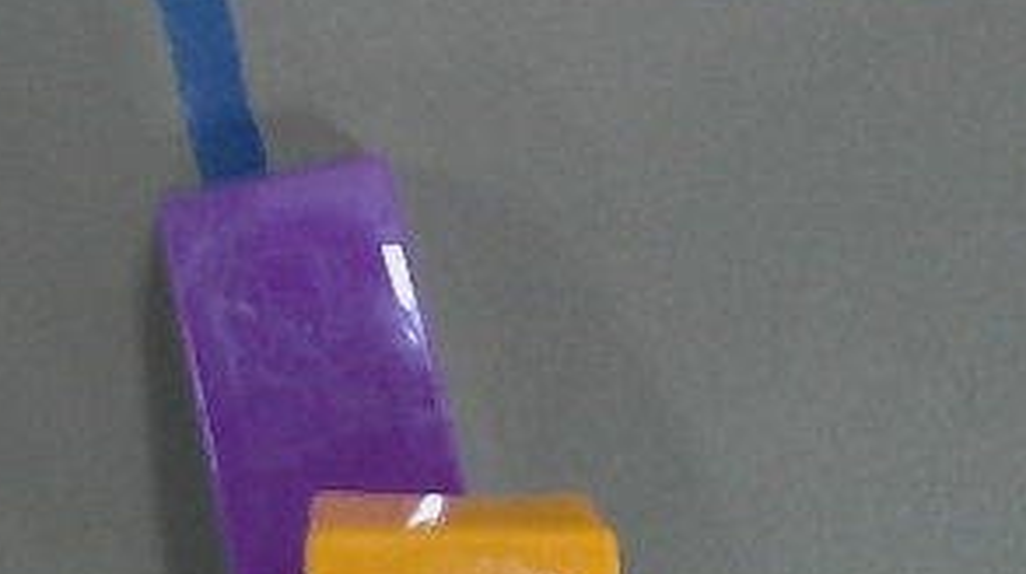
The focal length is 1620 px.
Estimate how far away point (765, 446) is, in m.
0.238
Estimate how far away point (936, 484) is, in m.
0.240
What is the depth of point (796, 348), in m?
0.238
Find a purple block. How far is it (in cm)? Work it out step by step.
Position in the image: (292, 281)
Edges: (217, 506), (457, 455)
Apparent span = sqrt((457 - 217)**2 + (506 - 455)**2) = 245 px
Real span ~ 3.0 cm
Distance = focal length * real span / apparent span = 1620 * 3.0 / 245 = 19.8 cm
